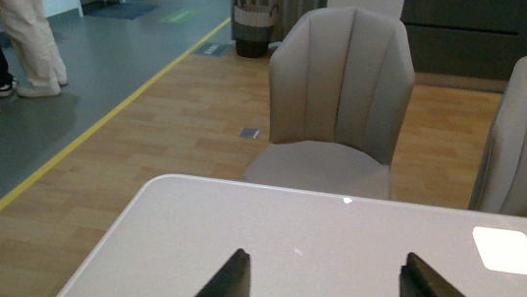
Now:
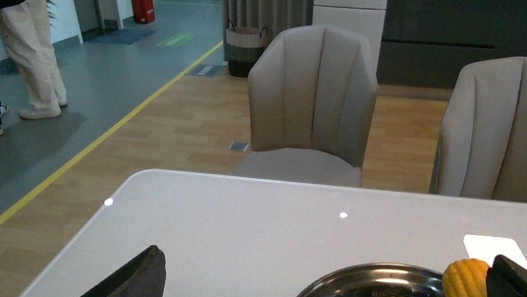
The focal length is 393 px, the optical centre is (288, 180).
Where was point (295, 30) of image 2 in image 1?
[322, 12]
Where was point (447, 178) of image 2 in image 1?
[493, 184]
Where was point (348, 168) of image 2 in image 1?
[376, 166]
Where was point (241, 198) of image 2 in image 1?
[280, 213]
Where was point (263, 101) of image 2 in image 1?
[285, 89]
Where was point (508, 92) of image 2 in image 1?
out of view
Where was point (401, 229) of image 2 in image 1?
[474, 259]
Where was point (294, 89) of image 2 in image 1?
[319, 76]
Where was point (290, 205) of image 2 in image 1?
[339, 223]
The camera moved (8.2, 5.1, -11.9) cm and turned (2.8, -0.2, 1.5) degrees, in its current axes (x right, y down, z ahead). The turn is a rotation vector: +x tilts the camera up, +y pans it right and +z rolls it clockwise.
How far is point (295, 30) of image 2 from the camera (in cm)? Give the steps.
In image 1: (322, 12)
Lens distortion: small
With the camera's turn undone = (322, 12) rotated by (-2.8, 0.2, -1.5) degrees = (319, 33)
Disparity in x = 319 - 295 = 24 px
Pixels from centre = 319 - 288 = 31 px
Depth = (focal length × move right - pixels from centre × move ahead) / disparity = (393 × 8.2 - 31 × (-11.9)) / 24 = (3222.6 - (-368.9)) / 24 = 3591.5 / 24 = 149.6 cm
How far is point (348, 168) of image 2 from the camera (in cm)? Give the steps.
In image 1: (376, 166)
Lens distortion: small
With the camera's turn undone = (376, 166) rotated by (-2.8, 0.2, -1.5) degrees = (377, 183)
Disparity in x = 377 - 348 = 29 px
Pixels from centre = 377 - 288 = 89 px
Depth = (focal length × move right - pixels from centre × move ahead) / disparity = (393 × 8.2 - 89 × (-11.9)) / 29 = (3222.6 - (-1059.1)) / 29 = 4281.7 / 29 = 147.6 cm
